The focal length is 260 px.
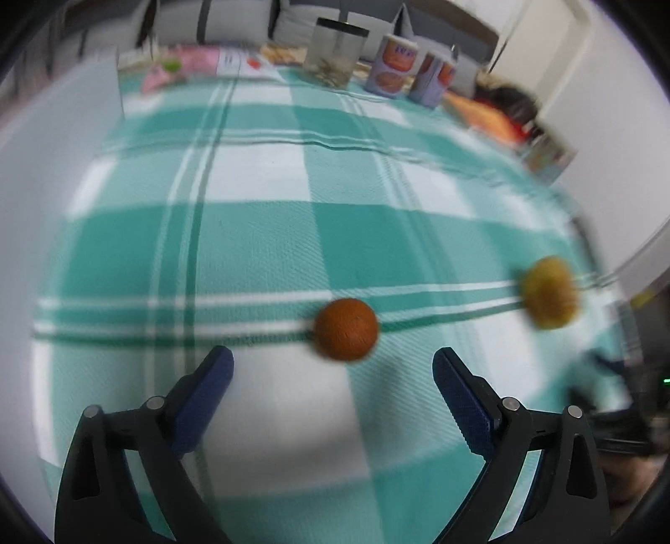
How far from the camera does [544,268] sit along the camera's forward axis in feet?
0.575

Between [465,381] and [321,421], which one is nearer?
[465,381]

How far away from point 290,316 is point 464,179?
269mm

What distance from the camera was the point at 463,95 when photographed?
3.387 ft

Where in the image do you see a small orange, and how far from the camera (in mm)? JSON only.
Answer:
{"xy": [346, 328], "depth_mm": 121}

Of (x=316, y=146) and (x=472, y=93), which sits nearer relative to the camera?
(x=316, y=146)

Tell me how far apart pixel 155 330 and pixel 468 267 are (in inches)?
8.64

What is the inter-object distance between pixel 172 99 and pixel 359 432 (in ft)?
1.304

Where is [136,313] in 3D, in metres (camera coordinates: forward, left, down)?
(0.109, 0.104, 0.020)

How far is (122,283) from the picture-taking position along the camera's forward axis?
0.114 meters

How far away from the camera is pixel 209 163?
17.7cm

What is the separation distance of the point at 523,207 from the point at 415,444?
0.358 meters

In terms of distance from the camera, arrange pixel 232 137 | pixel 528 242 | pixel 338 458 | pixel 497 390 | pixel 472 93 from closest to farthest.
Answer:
pixel 338 458 → pixel 497 390 → pixel 232 137 → pixel 528 242 → pixel 472 93

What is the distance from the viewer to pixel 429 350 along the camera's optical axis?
0.142 m

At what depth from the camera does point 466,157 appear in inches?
12.42

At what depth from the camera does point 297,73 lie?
1.119 ft

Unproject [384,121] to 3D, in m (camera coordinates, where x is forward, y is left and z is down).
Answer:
(0.297, -0.071, -0.209)

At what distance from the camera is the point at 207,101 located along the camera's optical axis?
0.774ft
